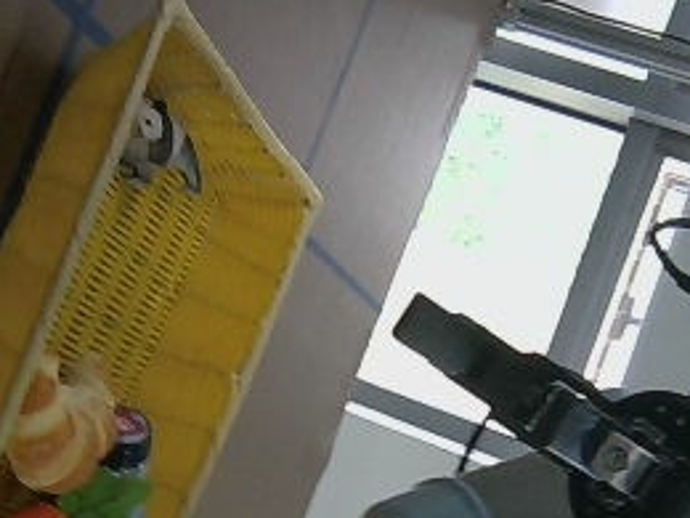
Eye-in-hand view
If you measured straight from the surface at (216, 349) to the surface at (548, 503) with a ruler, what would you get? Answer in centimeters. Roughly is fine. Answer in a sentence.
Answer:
The distance separating the surface at (216, 349) and the surface at (548, 503) is roughly 33 cm.
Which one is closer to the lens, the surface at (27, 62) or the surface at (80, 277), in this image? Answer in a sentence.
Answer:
Of the surface at (27, 62) and the surface at (80, 277), the shallower in depth is the surface at (27, 62).
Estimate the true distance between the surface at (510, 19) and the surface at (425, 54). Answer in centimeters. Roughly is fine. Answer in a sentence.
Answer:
From the surface at (510, 19) to the surface at (425, 54) it is 25 cm.
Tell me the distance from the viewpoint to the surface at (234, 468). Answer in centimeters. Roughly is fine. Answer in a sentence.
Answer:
In camera coordinates, the surface at (234, 468) has a depth of 116 cm.
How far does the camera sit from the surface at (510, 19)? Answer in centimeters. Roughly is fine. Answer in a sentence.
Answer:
The distance between the lens and the surface at (510, 19) is 148 cm.
